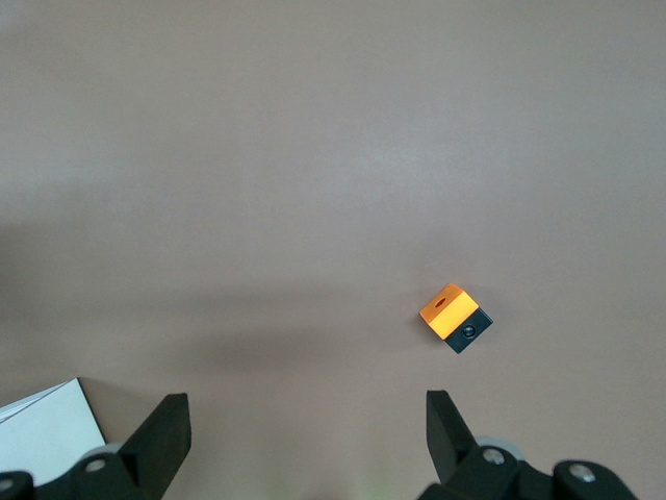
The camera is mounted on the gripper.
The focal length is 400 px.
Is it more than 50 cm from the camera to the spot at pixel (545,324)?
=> Yes
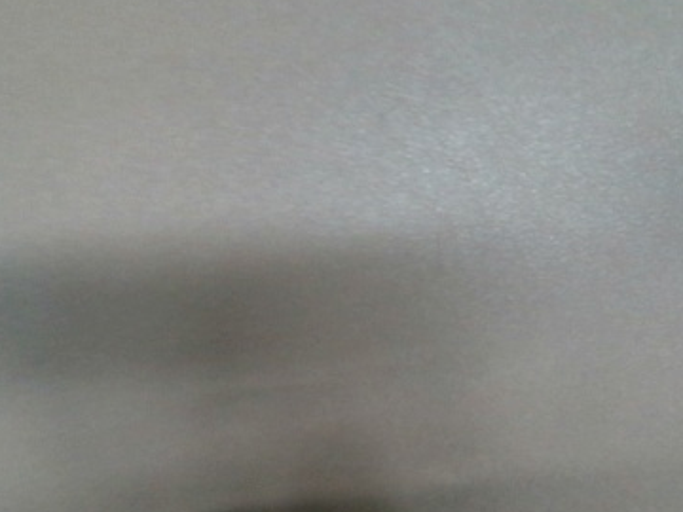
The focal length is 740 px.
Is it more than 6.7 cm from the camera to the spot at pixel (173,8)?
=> Yes
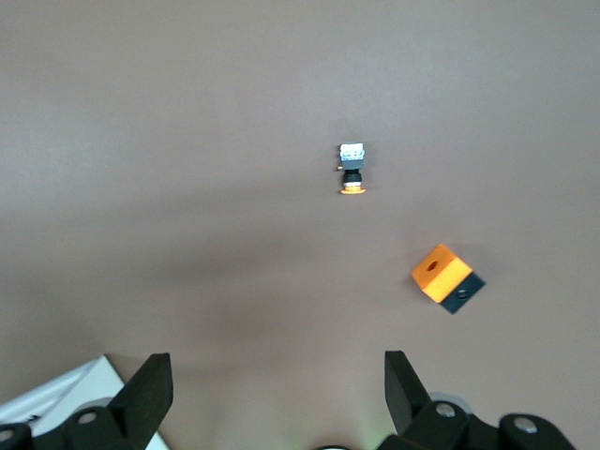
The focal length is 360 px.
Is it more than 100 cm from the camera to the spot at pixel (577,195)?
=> No
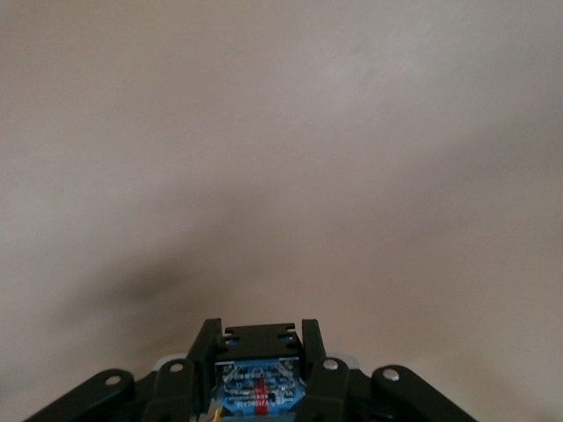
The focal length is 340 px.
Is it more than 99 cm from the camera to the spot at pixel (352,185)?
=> No
